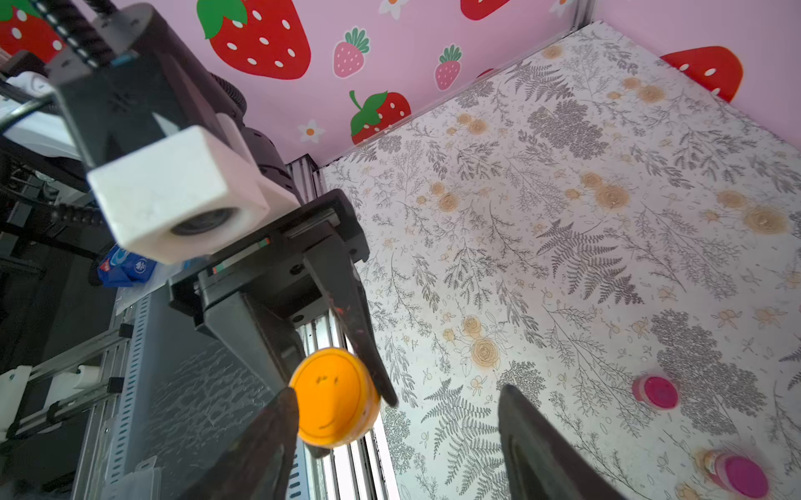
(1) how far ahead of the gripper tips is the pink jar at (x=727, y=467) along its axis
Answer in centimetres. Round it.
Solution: approximately 11 centimetres
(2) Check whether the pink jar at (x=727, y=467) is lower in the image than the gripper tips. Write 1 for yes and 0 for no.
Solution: 1
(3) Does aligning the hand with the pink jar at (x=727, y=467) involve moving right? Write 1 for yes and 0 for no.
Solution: 1
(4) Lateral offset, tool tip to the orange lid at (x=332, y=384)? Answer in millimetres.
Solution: left by 25 millimetres
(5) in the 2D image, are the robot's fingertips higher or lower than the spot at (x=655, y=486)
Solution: higher
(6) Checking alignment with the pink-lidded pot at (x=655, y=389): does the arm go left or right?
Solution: right
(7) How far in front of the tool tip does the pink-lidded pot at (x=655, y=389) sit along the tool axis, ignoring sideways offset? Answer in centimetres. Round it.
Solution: approximately 16 centimetres
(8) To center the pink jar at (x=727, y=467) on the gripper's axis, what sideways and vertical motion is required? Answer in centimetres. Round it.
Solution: right by 35 centimetres and down by 25 centimetres
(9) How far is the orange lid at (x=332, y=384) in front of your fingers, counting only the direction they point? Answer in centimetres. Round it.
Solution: approximately 1 centimetre
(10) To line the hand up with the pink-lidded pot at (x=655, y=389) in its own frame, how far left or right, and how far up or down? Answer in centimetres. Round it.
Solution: right by 29 centimetres and down by 19 centimetres
